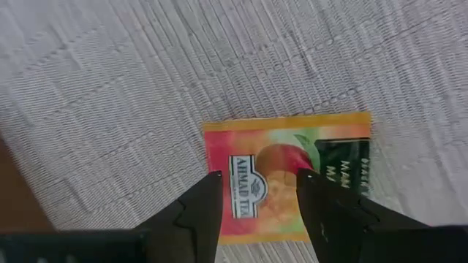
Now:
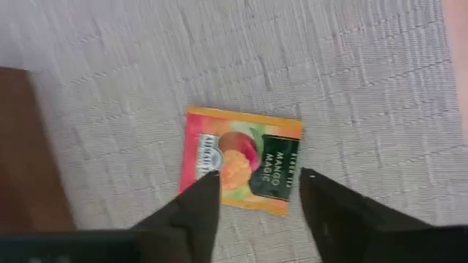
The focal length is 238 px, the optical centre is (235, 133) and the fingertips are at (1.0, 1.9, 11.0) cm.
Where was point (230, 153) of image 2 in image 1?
[275, 175]
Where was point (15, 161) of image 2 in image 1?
out of view
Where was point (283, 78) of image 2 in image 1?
[329, 55]
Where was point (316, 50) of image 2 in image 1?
[373, 4]
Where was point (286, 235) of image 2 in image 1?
out of view
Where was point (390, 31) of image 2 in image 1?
out of view
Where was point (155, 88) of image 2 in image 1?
[153, 105]
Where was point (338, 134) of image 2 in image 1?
[422, 119]
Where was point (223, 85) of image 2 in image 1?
[245, 82]
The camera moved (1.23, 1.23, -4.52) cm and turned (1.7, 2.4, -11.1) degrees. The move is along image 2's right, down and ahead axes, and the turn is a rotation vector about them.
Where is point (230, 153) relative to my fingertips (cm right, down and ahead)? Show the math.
Match in image 1: (275, 175)
Lens distortion: small
Without the rotation = (275, 175) rotated by (-1.7, -2.4, 11.1) degrees = (256, 188)
Disparity in y = 188 − 153 = 35 px
Pixels from centre = 188 − 133 = 55 px
Depth = (focal length × move down − pixels from centre × move ahead) ÷ disparity = (238 × 1.23 − 55 × (-4.52)) ÷ 35 = (292.74 − (-248.6)) ÷ 35 = 541.34 ÷ 35 = 15.5 cm
Right of the camera = (x − centre x) × depth ÷ focal length = (230 − 235) × 15.5 ÷ 238 = -0.3 cm
Down from the camera = (y − centre y) × depth ÷ focal length = (153 − 133) × 15.5 ÷ 238 = 1.3 cm
Offset = (right, down, depth) − fingertips = (-0.3, 1.3, 15.5) − (1.0, 1.9, 11.0) = (-1.3, -0.6, 4.5) cm
Would the fingertips close on that exact spot? no
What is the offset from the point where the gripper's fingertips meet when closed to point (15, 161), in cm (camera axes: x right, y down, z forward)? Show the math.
Match in image 1: out of view, so can't triangulate
Depth ≈ 15.2 cm
Right of the camera ≈ -14.3 cm
Down from the camera ≈ 1.8 cm
Offset = (right, down, depth) − fingertips = (-14.3, 1.8, 15.2) − (1.0, 1.9, 11.0) = (-15.3, -0.1, 4.2) cm
Would the fingertips close on that exact spot? no
